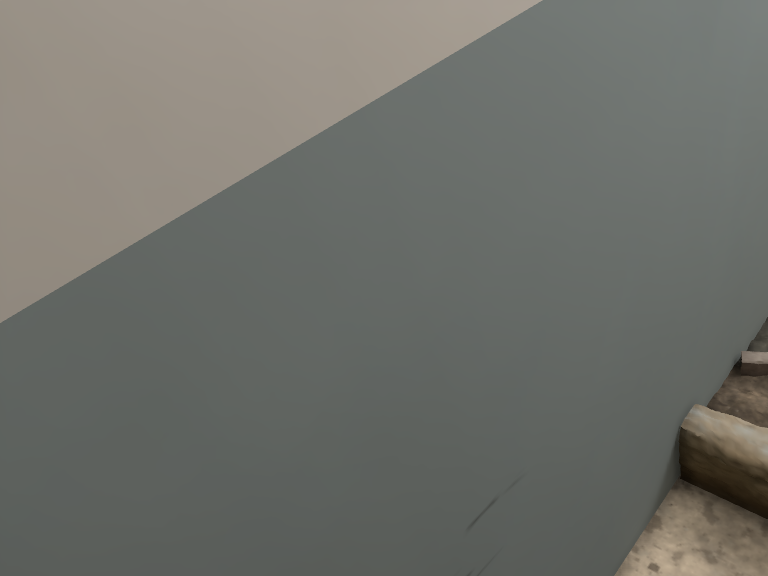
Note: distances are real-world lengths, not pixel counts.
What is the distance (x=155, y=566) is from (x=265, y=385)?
0.153m

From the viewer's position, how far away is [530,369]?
77.6cm

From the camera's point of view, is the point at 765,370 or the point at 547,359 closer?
the point at 547,359

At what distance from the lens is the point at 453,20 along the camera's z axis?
52.4 cm

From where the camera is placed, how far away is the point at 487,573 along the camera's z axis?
2.765ft

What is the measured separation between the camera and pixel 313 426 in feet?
1.759

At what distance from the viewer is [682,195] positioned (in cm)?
96.5

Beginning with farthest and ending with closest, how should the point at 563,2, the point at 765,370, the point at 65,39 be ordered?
1. the point at 765,370
2. the point at 563,2
3. the point at 65,39

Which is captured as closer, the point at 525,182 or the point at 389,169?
the point at 389,169

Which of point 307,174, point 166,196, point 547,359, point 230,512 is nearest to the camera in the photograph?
point 166,196

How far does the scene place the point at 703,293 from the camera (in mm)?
1157

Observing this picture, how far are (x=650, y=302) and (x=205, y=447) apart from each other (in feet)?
2.532

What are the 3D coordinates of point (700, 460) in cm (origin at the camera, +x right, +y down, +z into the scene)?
(64.4, 35.1, 126.8)

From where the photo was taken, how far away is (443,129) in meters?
0.551

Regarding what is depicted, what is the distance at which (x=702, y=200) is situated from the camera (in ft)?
3.376

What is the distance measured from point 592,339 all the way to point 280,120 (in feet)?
1.985

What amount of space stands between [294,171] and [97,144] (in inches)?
5.47

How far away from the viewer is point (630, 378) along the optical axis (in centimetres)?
101.6

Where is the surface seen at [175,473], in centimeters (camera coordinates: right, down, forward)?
(-15.1, 13.4, 45.1)

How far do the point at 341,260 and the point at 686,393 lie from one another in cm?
100.5

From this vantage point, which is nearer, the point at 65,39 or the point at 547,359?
the point at 65,39

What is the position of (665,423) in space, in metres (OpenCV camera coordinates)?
(0.544, 0.262, 1.204)

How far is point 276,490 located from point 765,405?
1.219 metres
